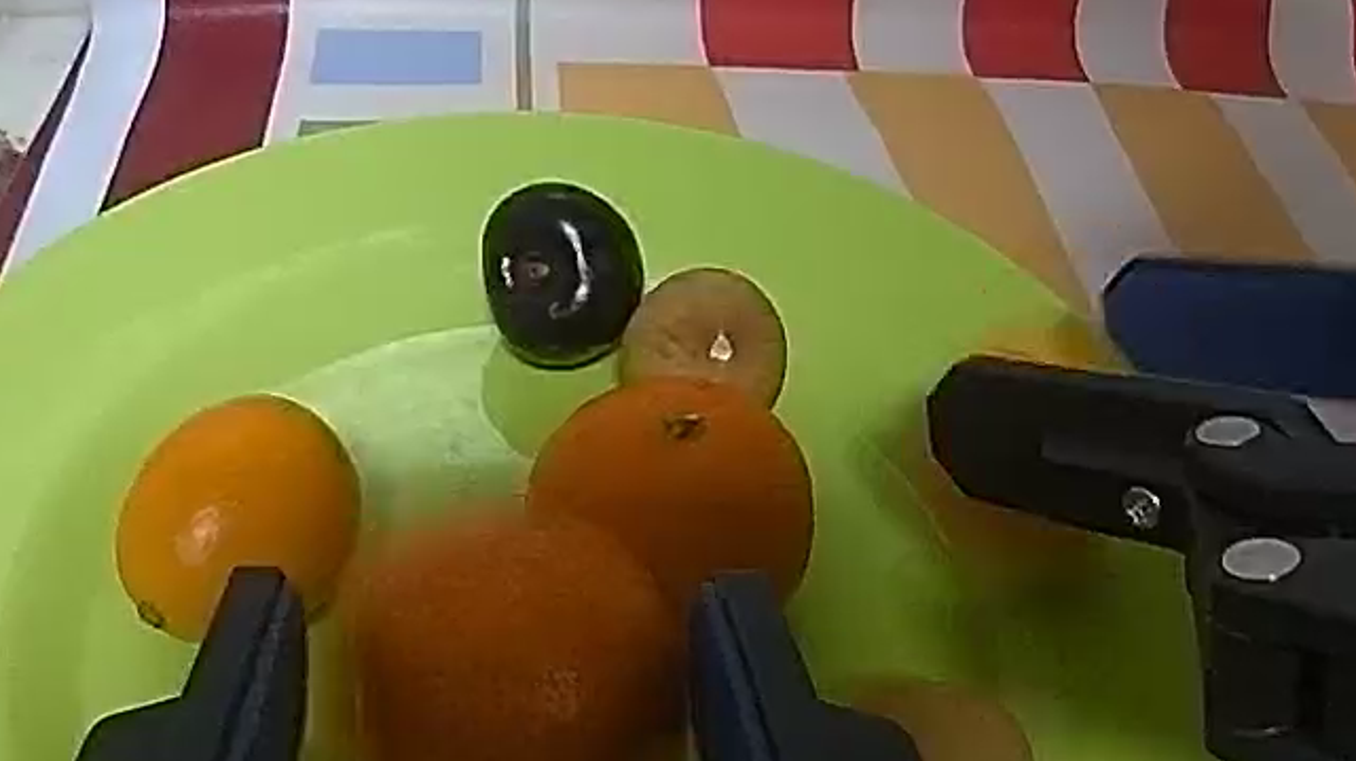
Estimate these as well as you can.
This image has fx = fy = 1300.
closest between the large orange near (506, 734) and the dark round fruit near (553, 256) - The large orange.
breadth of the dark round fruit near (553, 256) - 2.6 cm.
